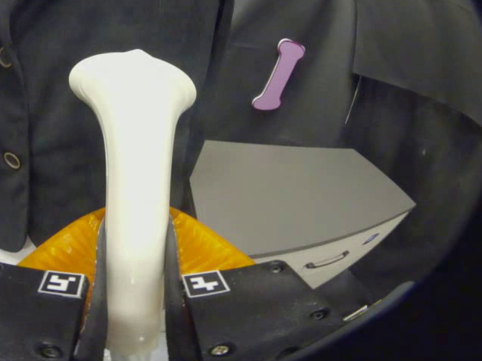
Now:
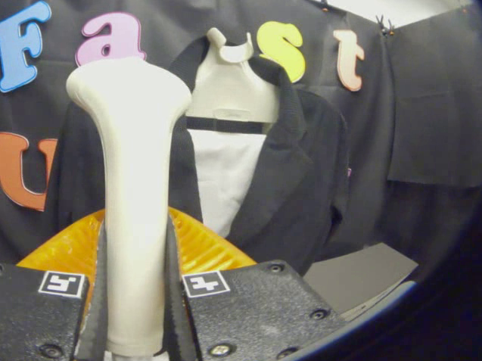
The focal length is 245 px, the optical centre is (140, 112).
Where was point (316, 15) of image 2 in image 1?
out of view
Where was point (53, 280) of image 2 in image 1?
on the gripper
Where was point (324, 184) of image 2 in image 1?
out of view
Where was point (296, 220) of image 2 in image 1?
out of view
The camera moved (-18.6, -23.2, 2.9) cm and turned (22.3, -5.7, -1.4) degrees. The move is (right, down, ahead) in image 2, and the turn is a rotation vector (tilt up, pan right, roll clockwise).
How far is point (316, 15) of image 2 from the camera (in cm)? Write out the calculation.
In image 1: out of view, so can't triangulate
Depth ~ 68.5 cm
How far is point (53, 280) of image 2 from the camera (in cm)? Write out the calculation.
In image 1: it moves with the camera, so can't triangulate
Depth ~ 5.5 cm
